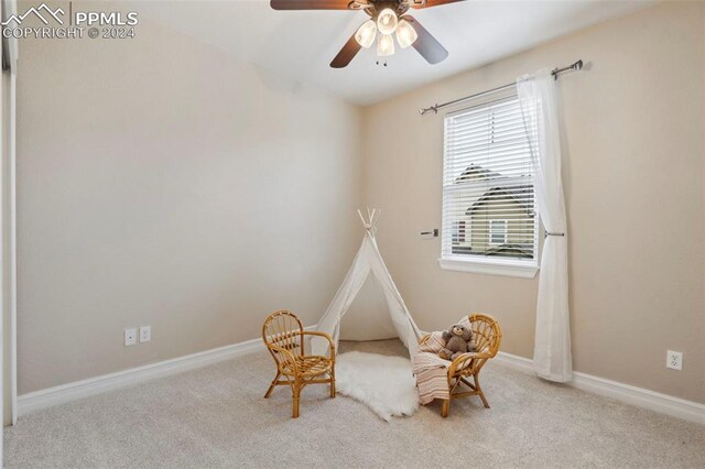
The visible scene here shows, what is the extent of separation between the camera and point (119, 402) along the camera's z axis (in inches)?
95.9

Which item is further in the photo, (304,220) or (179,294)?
(304,220)

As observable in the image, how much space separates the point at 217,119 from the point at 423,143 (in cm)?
196

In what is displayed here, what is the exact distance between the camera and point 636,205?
254 centimetres

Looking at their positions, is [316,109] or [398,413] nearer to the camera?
[398,413]

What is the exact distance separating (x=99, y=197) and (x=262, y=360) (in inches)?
69.4

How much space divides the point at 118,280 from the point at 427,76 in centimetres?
311

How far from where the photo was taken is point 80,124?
8.14 ft

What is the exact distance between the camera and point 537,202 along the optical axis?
2939mm

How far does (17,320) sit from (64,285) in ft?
0.97

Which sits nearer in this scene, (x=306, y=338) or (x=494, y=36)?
(x=494, y=36)

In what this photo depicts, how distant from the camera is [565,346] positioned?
108 inches

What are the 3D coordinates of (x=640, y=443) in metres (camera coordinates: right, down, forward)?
(1.59, 1.15, 2.09)

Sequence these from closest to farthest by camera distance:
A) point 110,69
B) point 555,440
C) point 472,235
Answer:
1. point 555,440
2. point 110,69
3. point 472,235

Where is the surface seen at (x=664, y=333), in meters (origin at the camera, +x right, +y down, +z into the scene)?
(2.01, 0.63, 2.44)

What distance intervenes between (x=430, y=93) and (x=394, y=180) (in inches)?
37.0

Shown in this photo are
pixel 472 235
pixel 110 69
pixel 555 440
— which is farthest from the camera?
pixel 472 235

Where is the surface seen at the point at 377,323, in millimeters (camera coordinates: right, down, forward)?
(244, 872, 3725)

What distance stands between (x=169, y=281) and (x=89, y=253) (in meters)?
0.56

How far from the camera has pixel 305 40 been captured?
298cm

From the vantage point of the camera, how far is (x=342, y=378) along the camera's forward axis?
9.26 ft

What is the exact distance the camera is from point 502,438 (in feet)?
6.93

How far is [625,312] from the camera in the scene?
2.59m
